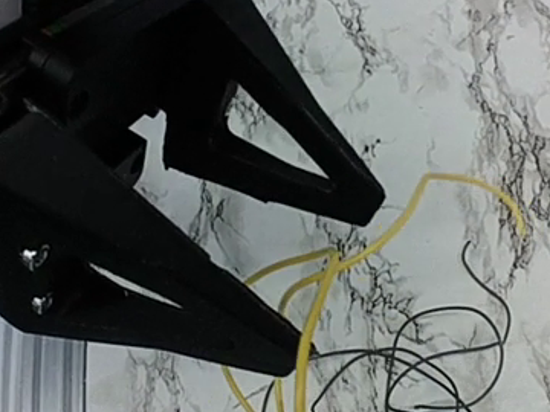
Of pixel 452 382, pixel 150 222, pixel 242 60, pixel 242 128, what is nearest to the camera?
pixel 150 222

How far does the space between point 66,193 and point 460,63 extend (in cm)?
35.6

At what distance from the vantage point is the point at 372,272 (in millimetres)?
330

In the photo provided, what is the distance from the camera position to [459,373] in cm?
28.9

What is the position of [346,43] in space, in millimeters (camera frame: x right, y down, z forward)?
(58, -133, 417)

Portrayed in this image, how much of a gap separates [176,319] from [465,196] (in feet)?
0.854

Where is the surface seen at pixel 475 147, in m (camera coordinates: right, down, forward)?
(0.140, -0.040, 0.348)

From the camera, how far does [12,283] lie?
0.114 m

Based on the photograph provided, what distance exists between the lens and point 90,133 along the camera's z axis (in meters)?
0.133

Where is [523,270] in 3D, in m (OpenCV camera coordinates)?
(0.155, 0.042, 0.304)

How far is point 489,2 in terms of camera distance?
0.401 m

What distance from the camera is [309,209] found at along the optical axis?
16.8 cm

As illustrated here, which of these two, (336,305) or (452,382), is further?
(336,305)

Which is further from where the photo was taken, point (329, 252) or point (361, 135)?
point (361, 135)

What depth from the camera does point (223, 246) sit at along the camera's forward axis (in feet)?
1.192

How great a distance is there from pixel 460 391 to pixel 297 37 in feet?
1.005

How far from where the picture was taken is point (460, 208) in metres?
0.333

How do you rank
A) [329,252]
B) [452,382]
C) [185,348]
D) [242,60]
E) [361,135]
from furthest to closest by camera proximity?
1. [361,135]
2. [329,252]
3. [452,382]
4. [242,60]
5. [185,348]

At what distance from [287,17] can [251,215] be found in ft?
0.627

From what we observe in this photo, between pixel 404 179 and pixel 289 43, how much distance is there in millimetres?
162

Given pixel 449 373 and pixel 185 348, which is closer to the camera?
pixel 185 348

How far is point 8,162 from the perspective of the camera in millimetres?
90

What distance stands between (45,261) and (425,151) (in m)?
0.293
